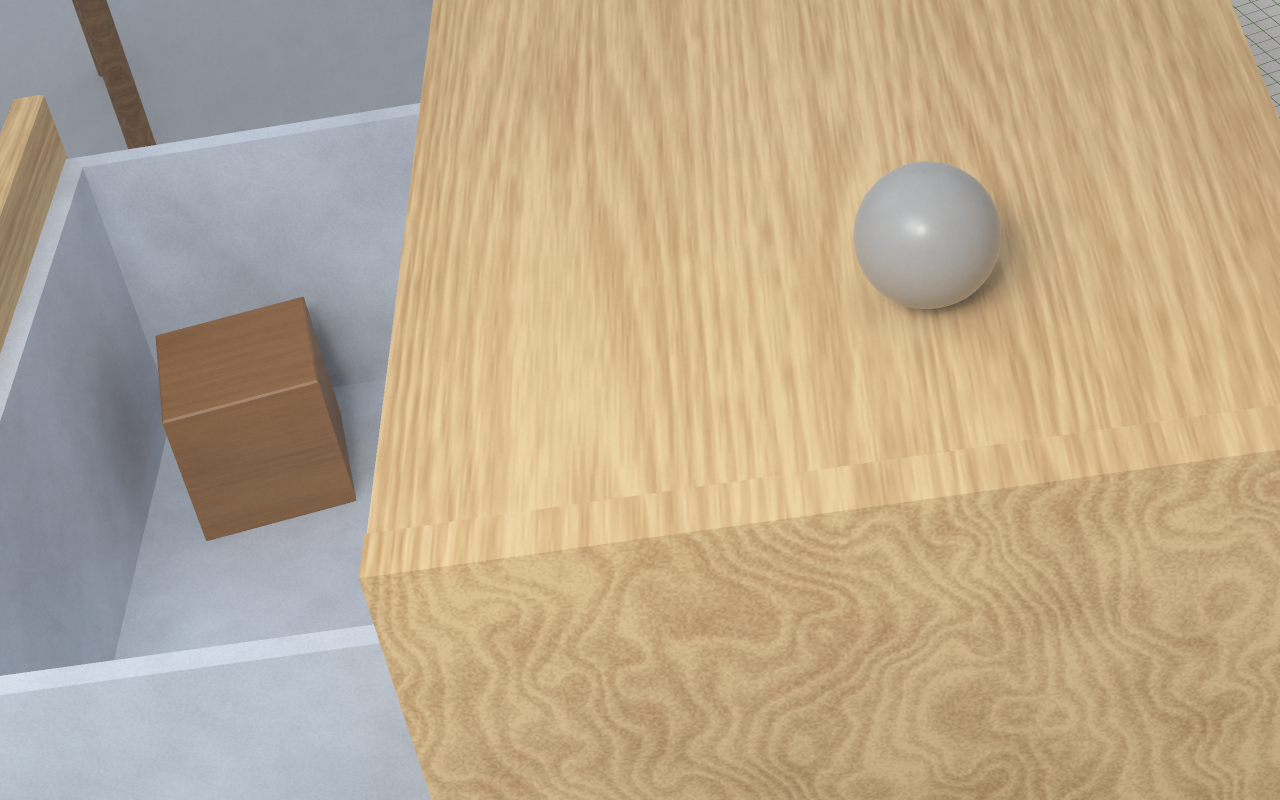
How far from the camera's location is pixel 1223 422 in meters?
0.612

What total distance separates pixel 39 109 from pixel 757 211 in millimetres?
313

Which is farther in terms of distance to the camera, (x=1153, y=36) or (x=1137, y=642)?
(x=1153, y=36)

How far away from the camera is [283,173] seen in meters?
0.917

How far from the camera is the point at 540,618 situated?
632 millimetres

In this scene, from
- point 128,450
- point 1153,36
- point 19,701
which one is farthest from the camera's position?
point 128,450

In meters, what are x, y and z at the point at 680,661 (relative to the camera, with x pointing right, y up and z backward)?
(0.011, -0.068, -0.641)

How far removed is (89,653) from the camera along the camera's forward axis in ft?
2.771

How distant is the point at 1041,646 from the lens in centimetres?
63.9

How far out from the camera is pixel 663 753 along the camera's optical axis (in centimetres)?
66.2

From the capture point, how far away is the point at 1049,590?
627mm

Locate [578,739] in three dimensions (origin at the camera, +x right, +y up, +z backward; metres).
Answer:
(-0.016, -0.091, -0.658)

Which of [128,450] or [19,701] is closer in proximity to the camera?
[19,701]

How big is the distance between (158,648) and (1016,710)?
34.6 cm

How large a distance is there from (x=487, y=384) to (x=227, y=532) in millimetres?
262

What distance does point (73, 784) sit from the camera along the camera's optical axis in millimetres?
707

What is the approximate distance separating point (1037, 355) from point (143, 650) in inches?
14.64

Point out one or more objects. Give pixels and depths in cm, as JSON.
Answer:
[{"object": "cube", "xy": [253, 419], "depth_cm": 88.5}]
